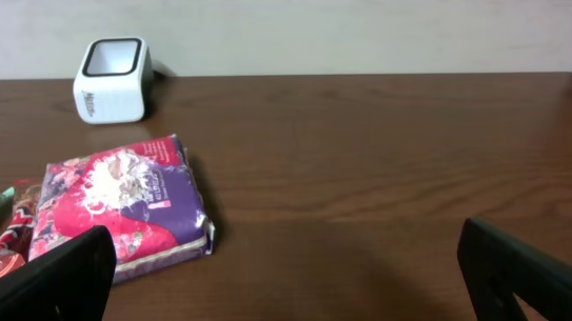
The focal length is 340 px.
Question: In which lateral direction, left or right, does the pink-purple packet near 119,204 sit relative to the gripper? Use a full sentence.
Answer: Relative to the end effector, the pink-purple packet near 119,204 falls on the left.

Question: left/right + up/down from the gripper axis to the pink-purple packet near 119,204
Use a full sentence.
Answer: The in-plane displacement from the gripper axis to the pink-purple packet near 119,204 amounts to 12.0 centimetres left and 8.4 centimetres down.

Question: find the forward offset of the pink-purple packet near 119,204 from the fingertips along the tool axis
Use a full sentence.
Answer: Depth-wise, along the approach, the pink-purple packet near 119,204 lies in front of the fingers by 13.4 centimetres.

